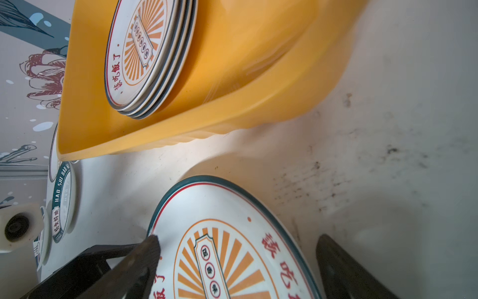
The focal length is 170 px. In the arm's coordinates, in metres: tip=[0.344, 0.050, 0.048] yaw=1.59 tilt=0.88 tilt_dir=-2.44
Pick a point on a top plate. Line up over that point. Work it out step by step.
Top plate: at (140, 30)
Spot straight below the gripper: (254, 233)
Gap right in the picture ≈ -0.148 m
Gap up in the picture ≈ 0.207 m
Picture right, in the arm's axes = (cos(yaw), sin(yaw)) = (cos(1.59), sin(1.59)) = (-0.019, 1.000)
Picture up, in the arm's axes = (-sin(yaw), cos(yaw)) = (-1.000, -0.019)
Move = gap right · picture right + gap up · picture up = -0.148 · (-0.019, 1.000) + 0.207 · (-1.000, -0.019) = (-0.204, -0.152) m
Target = tip + move = (0.344, 0.050) + (-0.204, -0.152) = (0.140, -0.102) m
Distance to move = √((-0.204)² + (-0.152)²) = 0.254 m
Lined up before moving (within 0.02 m)? 0.254 ≥ 0.02, so no
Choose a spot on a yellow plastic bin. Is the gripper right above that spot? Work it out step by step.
Yellow plastic bin: at (239, 44)
Spot straight below the gripper: (254, 233)
Gap right in the picture ≈ -0.014 m
Gap up in the picture ≈ 0.141 m
Picture right, in the arm's axes = (cos(yaw), sin(yaw)) = (cos(1.59), sin(1.59)) = (-0.019, 1.000)
Picture up, in the arm's axes = (-sin(yaw), cos(yaw)) = (-1.000, -0.019)
Move = gap right · picture right + gap up · picture up = -0.014 · (-0.019, 1.000) + 0.141 · (-1.000, -0.019) = (-0.141, -0.017) m
Target = tip + move = (0.344, 0.050) + (-0.141, -0.017) = (0.203, 0.033) m
Distance to move = √((-0.141)² + (-0.017)²) = 0.142 m
Lined up (within 0.02 m)? 0.142 ≥ 0.02, so no
